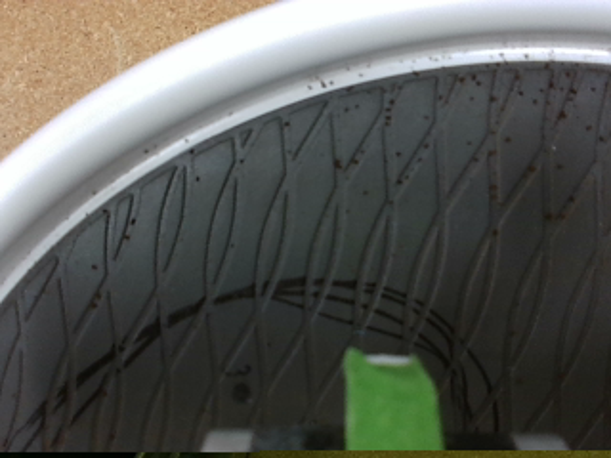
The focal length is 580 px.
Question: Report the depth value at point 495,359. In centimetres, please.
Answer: 11.3

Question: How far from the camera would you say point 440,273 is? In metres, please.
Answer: 0.112

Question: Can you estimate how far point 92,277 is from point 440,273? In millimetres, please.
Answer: 68

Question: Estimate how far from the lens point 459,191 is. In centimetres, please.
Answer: 11.0

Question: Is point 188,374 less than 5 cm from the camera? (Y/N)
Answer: N

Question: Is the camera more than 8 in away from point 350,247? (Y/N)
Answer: N

